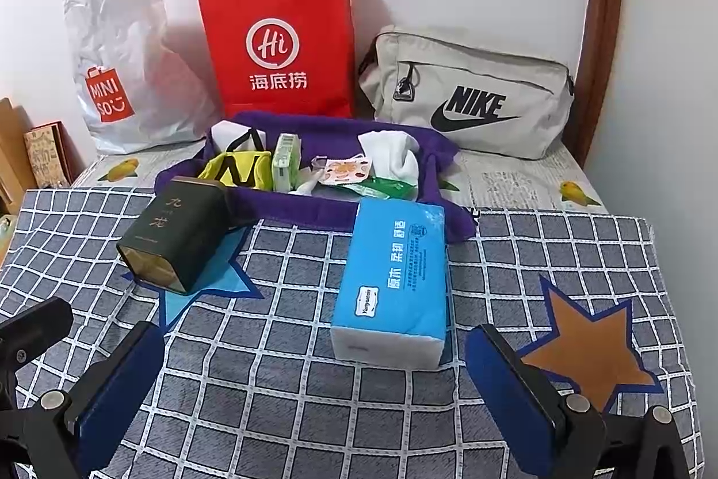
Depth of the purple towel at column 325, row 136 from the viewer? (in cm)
55.7

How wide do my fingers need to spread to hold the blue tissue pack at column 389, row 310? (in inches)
3.4

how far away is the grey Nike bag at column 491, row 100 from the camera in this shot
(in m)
0.469

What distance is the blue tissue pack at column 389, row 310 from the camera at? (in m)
0.258

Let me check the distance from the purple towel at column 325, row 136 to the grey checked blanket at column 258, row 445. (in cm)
45.2

